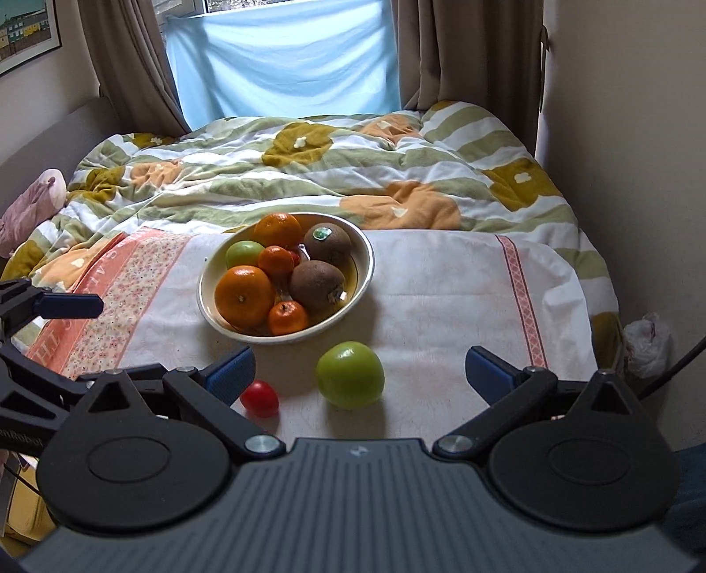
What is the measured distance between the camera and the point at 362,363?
247 millimetres

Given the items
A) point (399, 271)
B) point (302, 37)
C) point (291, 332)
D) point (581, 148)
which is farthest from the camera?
point (302, 37)

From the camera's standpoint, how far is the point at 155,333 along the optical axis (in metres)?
0.34

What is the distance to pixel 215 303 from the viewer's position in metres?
0.31

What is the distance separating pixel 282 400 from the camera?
0.28 m

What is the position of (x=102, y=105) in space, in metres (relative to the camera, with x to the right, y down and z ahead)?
(-1.335, -0.882, 1.165)

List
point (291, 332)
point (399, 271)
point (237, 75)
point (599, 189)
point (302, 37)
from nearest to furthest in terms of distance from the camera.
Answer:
point (291, 332)
point (399, 271)
point (599, 189)
point (302, 37)
point (237, 75)

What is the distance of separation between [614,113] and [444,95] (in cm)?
64.3

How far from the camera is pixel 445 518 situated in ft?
0.13

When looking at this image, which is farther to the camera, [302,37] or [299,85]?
[299,85]

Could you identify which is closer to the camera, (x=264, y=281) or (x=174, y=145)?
(x=264, y=281)

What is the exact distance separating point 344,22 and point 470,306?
1.43 meters

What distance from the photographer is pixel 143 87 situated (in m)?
1.18

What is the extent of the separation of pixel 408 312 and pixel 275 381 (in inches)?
5.93

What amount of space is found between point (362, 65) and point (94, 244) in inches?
52.19

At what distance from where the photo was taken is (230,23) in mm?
1152

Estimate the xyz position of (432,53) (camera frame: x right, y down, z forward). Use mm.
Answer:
(275, -798, 982)

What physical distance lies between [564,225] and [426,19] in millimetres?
875

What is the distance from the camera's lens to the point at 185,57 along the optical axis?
4.142 ft

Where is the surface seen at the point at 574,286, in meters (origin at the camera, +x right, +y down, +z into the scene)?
(0.236, 0.015, 0.302)

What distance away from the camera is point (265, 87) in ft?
4.55

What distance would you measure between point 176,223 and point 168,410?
94.2 centimetres

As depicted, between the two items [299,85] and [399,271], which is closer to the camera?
[399,271]
